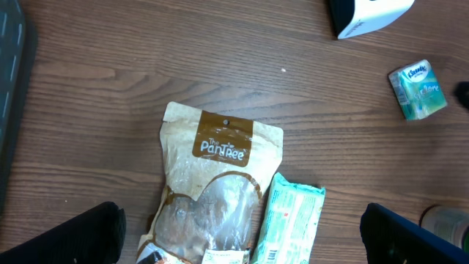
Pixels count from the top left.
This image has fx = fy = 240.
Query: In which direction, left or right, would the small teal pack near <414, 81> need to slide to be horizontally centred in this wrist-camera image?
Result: left
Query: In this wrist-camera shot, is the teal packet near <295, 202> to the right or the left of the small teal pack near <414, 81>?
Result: left
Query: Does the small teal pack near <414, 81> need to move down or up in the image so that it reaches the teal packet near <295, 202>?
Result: down
